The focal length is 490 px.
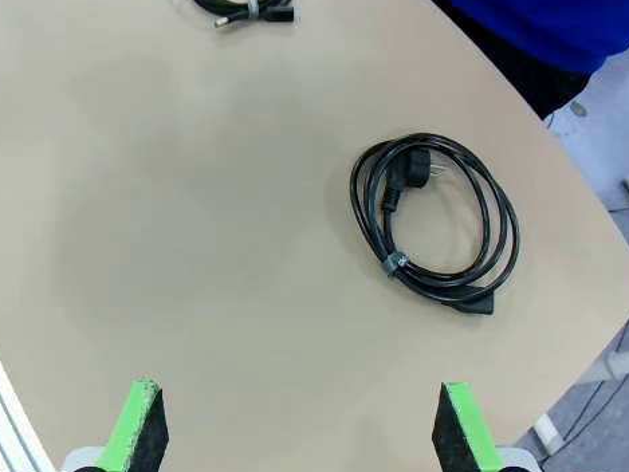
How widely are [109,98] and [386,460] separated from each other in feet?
1.38

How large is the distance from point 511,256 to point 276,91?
273 mm

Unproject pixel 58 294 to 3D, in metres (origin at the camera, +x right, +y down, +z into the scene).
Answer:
(-0.214, 0.046, 0.363)

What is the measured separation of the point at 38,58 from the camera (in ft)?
1.45

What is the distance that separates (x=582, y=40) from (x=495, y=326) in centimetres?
40.1

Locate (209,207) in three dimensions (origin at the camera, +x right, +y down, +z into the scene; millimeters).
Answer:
(-90, -26, 412)

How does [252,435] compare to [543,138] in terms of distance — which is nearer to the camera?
[252,435]

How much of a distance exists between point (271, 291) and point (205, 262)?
60 mm

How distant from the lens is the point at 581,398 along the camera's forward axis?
131.4 cm

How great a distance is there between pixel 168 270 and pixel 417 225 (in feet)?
0.73

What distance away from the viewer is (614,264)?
463 millimetres

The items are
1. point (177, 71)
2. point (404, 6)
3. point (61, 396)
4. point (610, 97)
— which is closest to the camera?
point (61, 396)

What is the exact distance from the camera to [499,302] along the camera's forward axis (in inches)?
16.66

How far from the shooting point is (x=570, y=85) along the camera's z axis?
2.156 feet

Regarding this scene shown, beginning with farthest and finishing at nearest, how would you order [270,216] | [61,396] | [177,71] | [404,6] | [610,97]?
[610,97], [404,6], [177,71], [270,216], [61,396]

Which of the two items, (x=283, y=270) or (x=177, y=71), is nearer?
(x=283, y=270)

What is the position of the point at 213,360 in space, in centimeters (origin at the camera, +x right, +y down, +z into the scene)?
(-7.9, 9.7, 36.6)

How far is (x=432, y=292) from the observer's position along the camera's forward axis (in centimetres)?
40.0

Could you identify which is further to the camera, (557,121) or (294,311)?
(557,121)

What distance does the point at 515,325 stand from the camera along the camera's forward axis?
41.8 cm

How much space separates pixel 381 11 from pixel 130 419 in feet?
1.78

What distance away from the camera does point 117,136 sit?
1.387ft

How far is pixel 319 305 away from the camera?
1.300 ft
